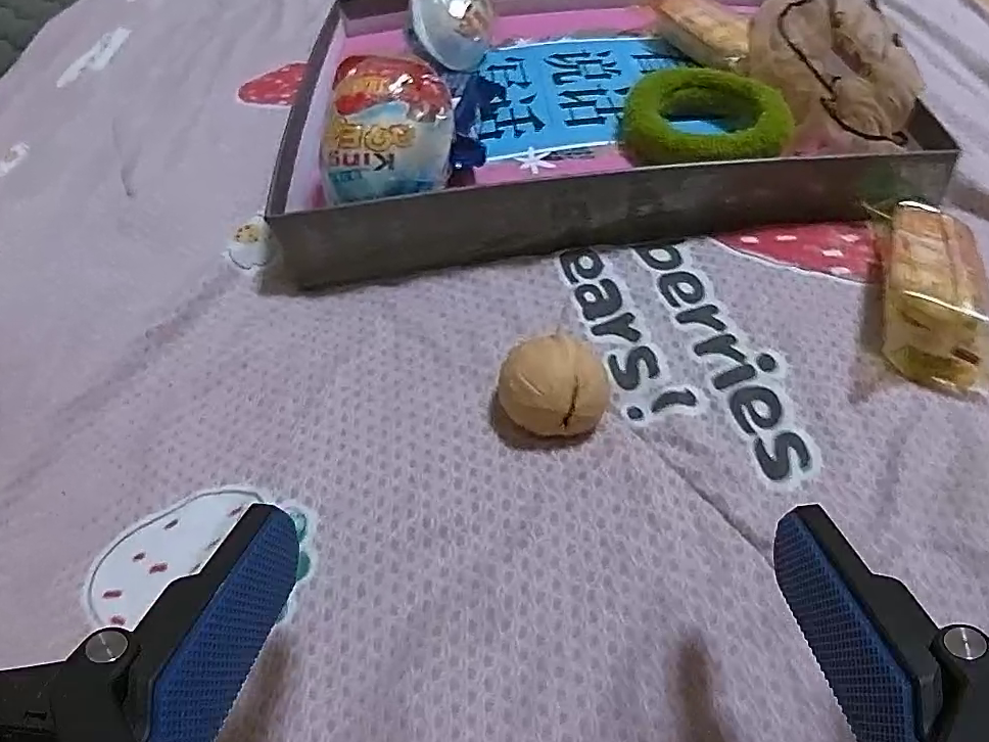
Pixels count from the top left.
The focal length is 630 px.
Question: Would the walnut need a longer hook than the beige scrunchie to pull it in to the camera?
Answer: no

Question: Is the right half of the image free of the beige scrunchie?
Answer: no

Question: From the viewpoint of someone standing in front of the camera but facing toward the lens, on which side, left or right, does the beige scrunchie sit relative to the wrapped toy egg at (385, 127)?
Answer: left

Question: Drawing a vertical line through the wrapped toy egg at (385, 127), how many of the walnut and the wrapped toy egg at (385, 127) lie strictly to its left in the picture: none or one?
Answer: none

